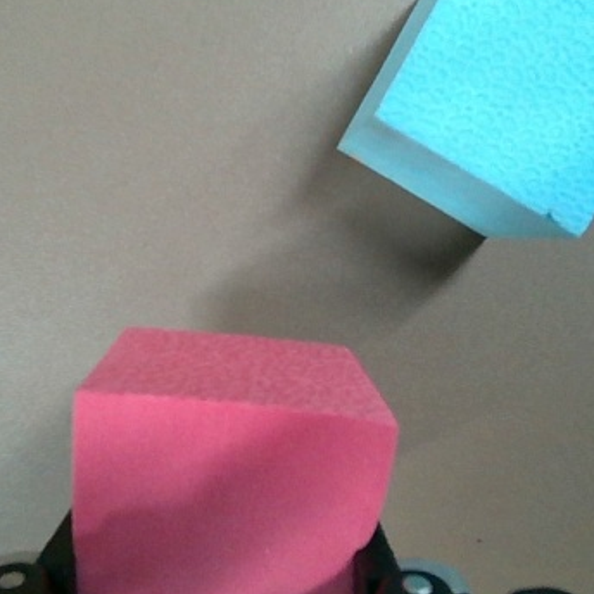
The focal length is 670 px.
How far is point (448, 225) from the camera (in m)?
0.217
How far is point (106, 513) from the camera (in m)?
0.118
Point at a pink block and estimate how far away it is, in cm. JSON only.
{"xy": [233, 454], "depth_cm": 11.7}
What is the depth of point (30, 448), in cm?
21.7
